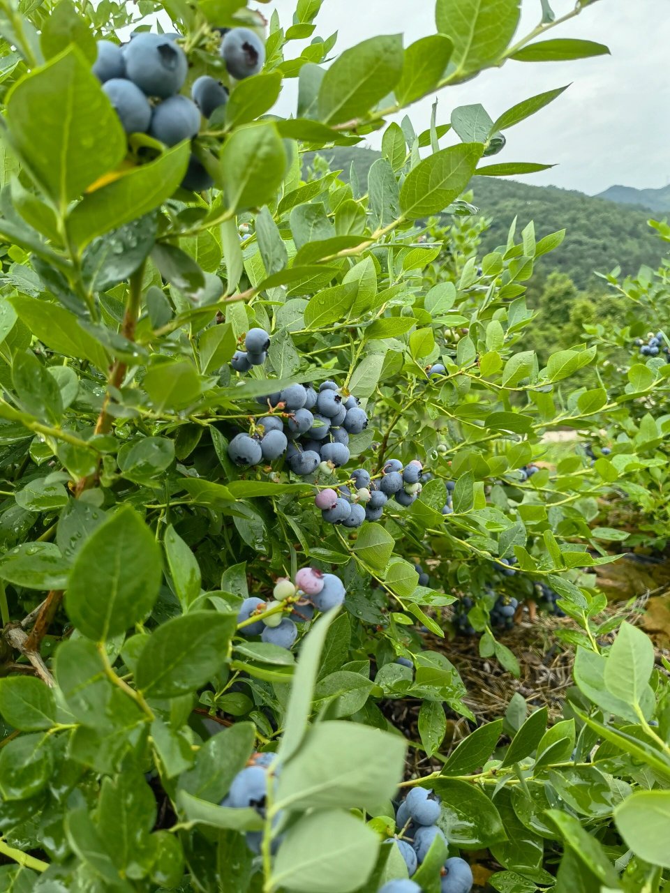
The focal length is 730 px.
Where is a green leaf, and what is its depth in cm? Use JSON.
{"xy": [64, 127], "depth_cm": 17.6}
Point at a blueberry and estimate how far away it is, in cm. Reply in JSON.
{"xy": [155, 64], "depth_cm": 19.7}
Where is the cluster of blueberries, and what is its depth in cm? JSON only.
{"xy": [165, 85], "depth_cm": 20.0}
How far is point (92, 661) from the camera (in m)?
0.20
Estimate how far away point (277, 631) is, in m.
0.26
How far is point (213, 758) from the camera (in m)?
0.21
